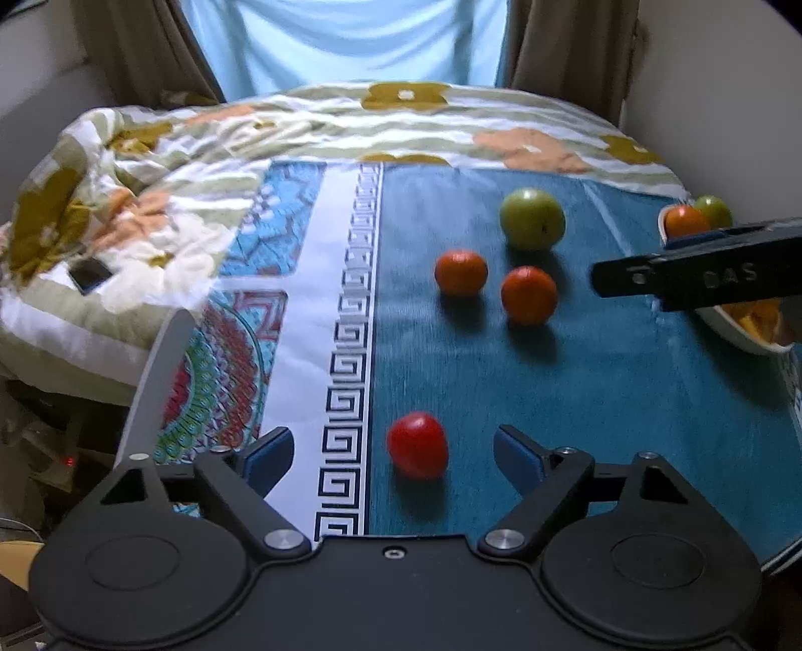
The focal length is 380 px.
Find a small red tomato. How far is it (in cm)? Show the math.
Pixel: (416, 437)
Endpoints: (410, 412), (424, 479)
Span in pixels = sqrt((424 - 410)^2 + (479 - 412)^2) = 68 px
Actual span ≈ 3.5 cm
Depth = focal length * actual span / span in pixels = 380 * 3.5 / 68 = 19.6 cm
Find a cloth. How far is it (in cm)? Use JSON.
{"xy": [569, 50], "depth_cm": 98.4}
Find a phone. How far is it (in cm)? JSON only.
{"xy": [87, 272], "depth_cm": 56.5}
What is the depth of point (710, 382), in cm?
21.8
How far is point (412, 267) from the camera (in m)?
0.280
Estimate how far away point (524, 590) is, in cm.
4.8
